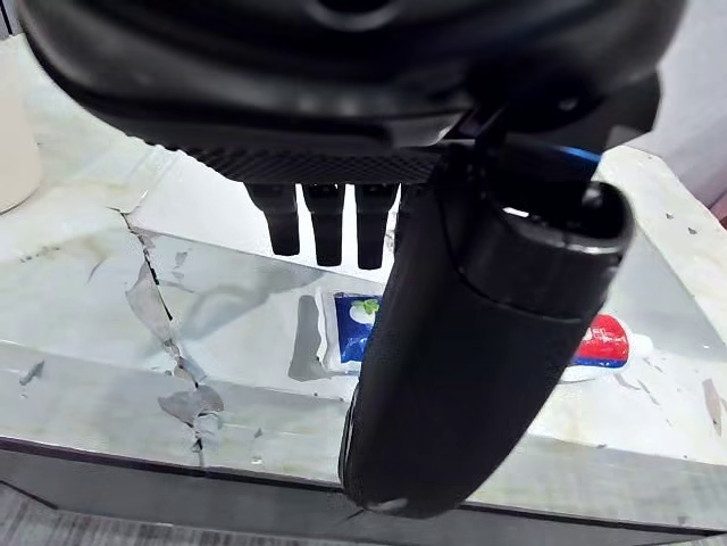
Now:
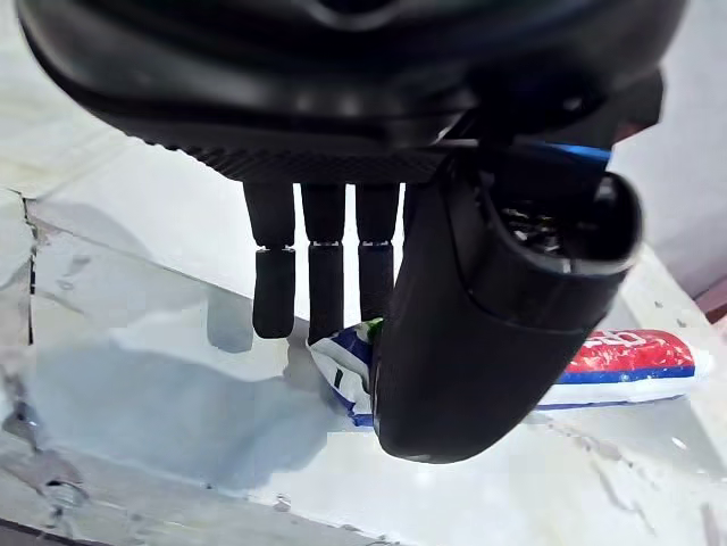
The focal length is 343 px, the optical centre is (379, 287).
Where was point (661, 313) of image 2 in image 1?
[673, 225]
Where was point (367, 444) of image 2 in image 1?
hidden
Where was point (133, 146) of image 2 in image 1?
[179, 157]
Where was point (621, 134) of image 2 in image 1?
on the gripper
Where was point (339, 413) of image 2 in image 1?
hidden
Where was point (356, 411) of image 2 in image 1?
hidden
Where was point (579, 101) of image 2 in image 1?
on the gripper
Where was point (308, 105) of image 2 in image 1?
on the gripper
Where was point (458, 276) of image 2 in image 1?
on the gripper
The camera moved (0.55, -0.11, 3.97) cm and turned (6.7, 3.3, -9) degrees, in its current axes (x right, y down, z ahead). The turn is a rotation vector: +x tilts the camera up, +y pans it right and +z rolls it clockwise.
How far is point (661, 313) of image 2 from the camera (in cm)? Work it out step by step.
In image 1: (673, 225)
Lens distortion: small
With the camera's turn undone = (673, 225) rotated by (-6.7, -3.3, 9) degrees = (641, 310)
Disparity in x = 641 − 661 = -20 px
Pixels from centre = 641 − 379 = 262 px
Depth = (focal length × move right − pixels from centre × move ahead) / disparity = (343 × 0.55 − 262 × 3.97) / (-20) = (188.65 − 1040.14) / (-20) = -851.49 / (-20) = 42.6 cm
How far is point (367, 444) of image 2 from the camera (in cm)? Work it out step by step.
In image 1: hidden, so can't triangulate
Depth by eye ≈ 14.9 cm
